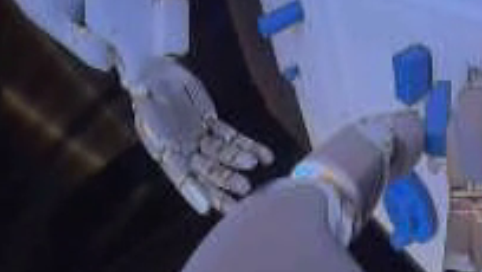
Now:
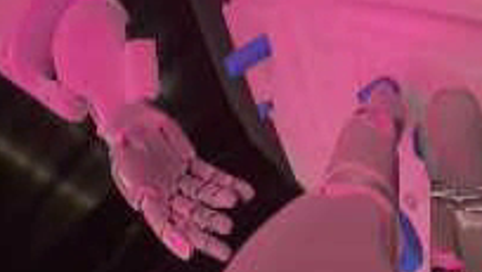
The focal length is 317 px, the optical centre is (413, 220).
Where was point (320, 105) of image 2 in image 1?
[349, 71]
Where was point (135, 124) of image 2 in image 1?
[160, 78]
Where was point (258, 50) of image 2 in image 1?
[291, 14]
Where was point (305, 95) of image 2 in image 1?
[335, 61]
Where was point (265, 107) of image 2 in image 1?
[291, 72]
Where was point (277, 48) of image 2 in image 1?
[310, 13]
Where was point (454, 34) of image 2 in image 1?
out of view
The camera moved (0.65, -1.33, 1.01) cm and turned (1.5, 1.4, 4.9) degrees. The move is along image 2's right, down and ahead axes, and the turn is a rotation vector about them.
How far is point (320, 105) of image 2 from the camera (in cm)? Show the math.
Match in image 1: (349, 71)
Lens distortion: too large to triangulate
Depth by eye ≈ 23.1 cm
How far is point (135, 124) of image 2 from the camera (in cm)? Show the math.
Match in image 1: (160, 78)
Lens distortion: too large to triangulate
Depth by eye ≈ 25.3 cm
